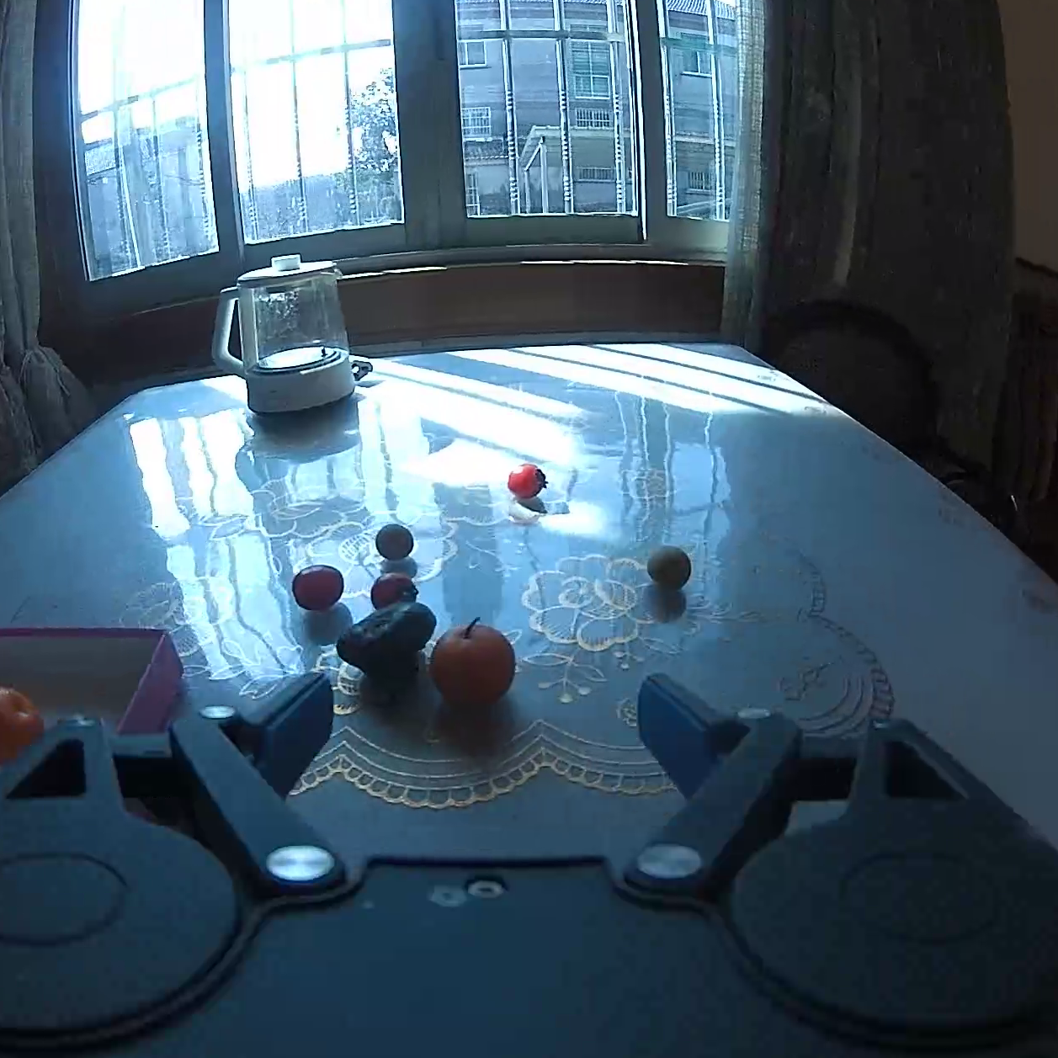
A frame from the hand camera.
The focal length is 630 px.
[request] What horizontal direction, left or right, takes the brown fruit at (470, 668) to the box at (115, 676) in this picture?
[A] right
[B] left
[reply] B
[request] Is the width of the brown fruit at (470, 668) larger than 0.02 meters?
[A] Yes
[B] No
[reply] A
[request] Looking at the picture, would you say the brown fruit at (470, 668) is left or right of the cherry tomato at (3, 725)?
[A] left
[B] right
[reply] B
